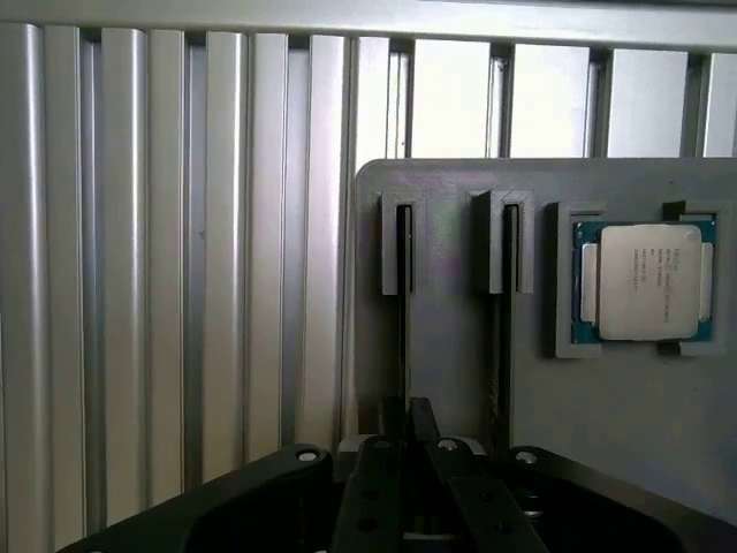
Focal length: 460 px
Q1. Hey, how wide's the square silver processor chip located at 648,262? No need to be exact.
A1. about 4 cm

